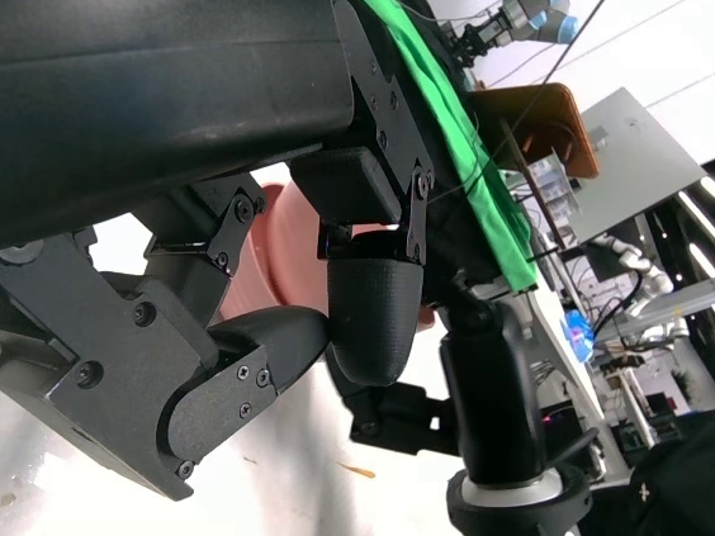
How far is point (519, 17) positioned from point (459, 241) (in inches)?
25.60

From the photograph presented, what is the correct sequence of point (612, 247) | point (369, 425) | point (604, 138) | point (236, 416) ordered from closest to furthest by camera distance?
1. point (236, 416)
2. point (369, 425)
3. point (604, 138)
4. point (612, 247)

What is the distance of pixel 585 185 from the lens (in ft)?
4.908

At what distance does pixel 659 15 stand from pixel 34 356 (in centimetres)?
255.5

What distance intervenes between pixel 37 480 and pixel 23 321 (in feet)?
0.486

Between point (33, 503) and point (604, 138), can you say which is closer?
point (33, 503)

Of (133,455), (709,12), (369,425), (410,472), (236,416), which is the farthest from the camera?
(709,12)

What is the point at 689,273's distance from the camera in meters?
4.223

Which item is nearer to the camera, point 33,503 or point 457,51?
point 33,503

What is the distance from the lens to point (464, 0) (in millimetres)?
1721

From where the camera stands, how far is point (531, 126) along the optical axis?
1.148 m

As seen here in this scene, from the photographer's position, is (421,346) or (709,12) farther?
(709,12)

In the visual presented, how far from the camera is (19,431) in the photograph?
18.4cm

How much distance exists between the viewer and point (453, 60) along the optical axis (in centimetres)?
117.3

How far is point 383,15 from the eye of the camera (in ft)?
2.419

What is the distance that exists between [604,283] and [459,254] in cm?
229.3

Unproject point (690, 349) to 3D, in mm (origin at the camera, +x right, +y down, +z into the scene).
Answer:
(2878, 703, 4289)

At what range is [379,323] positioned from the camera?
132mm

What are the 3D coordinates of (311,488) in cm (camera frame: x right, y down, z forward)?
(-2.8, 13.5, 30.9)

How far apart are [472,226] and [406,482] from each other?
710 mm

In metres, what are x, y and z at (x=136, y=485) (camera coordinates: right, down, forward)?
(-0.093, 0.092, 0.213)

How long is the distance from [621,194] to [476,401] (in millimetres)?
1380

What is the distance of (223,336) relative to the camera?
0.112 m
